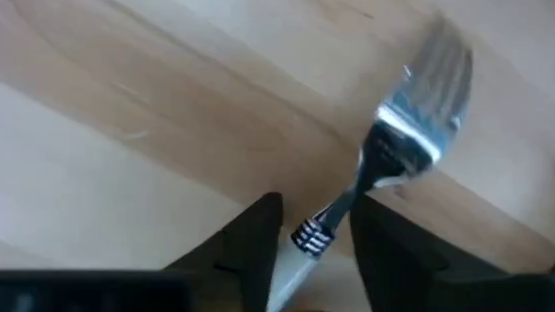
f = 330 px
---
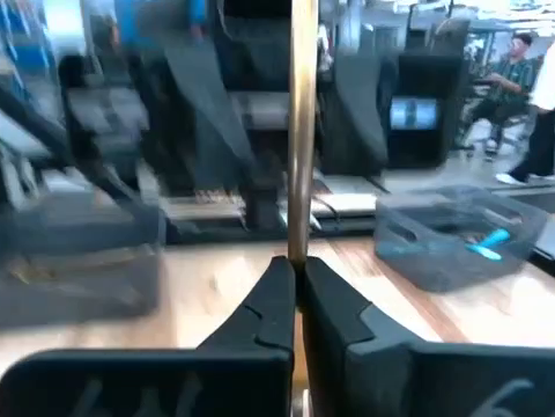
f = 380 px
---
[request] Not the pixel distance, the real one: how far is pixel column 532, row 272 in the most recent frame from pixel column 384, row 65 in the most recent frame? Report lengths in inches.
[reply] 19.9
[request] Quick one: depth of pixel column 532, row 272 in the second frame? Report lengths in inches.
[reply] 21.2
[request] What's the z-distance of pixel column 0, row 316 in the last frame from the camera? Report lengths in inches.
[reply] 13.8
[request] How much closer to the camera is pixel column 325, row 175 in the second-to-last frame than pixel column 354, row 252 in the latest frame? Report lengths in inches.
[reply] 18.2
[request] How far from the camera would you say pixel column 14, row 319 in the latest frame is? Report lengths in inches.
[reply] 14.0
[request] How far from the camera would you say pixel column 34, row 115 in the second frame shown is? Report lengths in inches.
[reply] 17.4
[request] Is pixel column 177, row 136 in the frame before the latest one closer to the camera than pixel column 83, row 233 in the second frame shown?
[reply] yes
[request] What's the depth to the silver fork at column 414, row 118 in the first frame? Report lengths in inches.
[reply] 3.6
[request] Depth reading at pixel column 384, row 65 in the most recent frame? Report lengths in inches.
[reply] 6.7
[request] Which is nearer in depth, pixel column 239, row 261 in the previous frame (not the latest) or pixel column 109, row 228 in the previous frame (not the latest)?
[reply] pixel column 239, row 261 in the previous frame (not the latest)
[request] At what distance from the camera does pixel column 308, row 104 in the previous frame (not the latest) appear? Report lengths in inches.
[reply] 3.8
